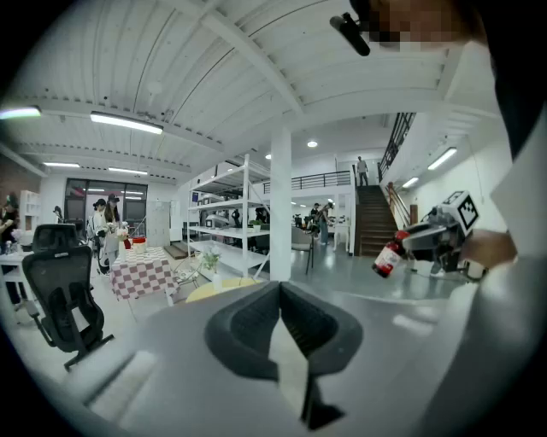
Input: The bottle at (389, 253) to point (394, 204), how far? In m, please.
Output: ~5.309 m
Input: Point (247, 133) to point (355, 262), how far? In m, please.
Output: ~3.541 m
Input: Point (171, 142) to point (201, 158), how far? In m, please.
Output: ~1.001 m
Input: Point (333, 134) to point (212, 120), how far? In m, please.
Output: ~6.250 m
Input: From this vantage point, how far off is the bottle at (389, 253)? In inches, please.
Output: The camera is 8.4 in from the bottle at (389, 253).
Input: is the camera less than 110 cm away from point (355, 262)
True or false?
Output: False
